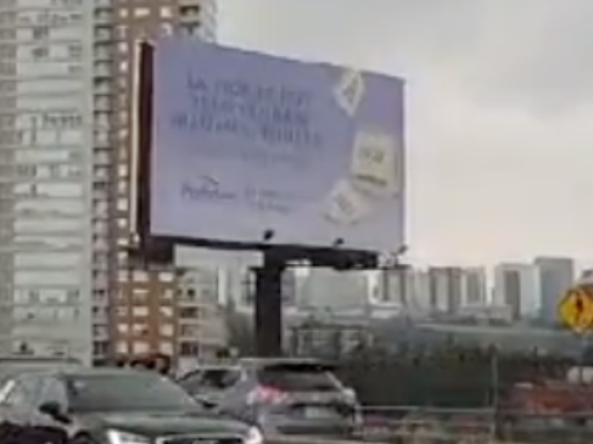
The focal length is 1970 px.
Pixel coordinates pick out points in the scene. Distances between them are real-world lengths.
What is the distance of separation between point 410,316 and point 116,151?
596 inches

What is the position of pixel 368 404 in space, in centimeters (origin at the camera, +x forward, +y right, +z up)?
(4487, 160, -411)

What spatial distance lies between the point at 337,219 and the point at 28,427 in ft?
84.3

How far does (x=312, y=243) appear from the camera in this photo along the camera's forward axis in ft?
149

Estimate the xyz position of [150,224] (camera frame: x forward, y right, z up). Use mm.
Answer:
(41660, -3082, -55)

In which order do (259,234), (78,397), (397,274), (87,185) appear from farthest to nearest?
(87,185), (397,274), (259,234), (78,397)

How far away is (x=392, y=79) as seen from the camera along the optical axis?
47689 millimetres

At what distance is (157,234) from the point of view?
4187cm

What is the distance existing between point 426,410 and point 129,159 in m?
26.7

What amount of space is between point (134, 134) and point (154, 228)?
3241 mm

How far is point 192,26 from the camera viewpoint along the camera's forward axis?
223ft

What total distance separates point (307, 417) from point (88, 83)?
41.2 m

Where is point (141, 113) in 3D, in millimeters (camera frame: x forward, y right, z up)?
(41763, -3274, 2299)

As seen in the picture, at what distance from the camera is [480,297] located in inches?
2582

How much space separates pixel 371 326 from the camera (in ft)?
194

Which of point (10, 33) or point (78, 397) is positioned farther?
point (10, 33)

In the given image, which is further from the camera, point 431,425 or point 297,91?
point 297,91

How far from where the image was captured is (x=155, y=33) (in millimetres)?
65499

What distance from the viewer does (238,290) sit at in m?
73.6

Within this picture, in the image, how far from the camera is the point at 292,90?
1778 inches

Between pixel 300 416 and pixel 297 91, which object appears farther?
pixel 297 91

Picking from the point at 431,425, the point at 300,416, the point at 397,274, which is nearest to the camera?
the point at 300,416

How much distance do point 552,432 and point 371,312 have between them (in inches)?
1217
